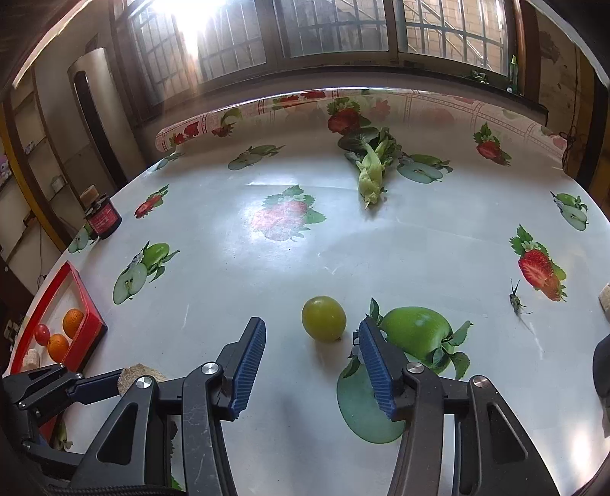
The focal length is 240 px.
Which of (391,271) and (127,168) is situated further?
(127,168)

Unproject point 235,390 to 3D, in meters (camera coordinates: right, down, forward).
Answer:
(-0.026, 0.044, 0.070)

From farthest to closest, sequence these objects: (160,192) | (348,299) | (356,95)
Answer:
(160,192) > (356,95) > (348,299)

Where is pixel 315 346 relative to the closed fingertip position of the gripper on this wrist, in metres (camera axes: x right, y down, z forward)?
(0.002, 0.015, 0.011)

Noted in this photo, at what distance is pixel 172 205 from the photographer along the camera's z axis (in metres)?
0.295

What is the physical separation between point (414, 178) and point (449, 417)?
248 mm

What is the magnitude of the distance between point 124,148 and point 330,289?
203.7 centimetres

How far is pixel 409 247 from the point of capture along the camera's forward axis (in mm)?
182

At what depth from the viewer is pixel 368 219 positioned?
0.689 feet

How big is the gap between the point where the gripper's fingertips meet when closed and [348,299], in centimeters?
4.0

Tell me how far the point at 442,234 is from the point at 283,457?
20.8cm

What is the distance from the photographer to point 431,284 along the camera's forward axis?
0.156 meters

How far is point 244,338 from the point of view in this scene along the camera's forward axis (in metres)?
0.098

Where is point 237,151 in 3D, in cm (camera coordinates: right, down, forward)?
(-13.9, -20.9, 39.1)

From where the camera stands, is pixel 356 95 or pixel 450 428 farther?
pixel 356 95

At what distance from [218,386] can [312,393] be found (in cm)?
6.7

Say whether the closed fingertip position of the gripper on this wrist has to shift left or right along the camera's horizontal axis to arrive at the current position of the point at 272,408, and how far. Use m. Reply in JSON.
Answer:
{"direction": "left", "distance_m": 0.023}

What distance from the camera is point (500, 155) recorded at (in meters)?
0.275

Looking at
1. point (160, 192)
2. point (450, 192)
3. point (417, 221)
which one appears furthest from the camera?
point (160, 192)

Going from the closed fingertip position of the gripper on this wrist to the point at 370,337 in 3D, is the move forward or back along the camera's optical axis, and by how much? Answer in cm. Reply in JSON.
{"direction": "back", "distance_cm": 2.9}

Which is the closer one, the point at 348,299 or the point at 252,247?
the point at 348,299

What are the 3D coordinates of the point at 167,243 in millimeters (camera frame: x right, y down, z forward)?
(-165, -22, 235)

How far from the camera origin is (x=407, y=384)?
72 mm

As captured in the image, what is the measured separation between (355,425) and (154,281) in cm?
21.5

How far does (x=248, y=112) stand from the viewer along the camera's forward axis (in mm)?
329

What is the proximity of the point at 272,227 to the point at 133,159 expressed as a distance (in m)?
1.967

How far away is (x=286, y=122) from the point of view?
1.228 ft
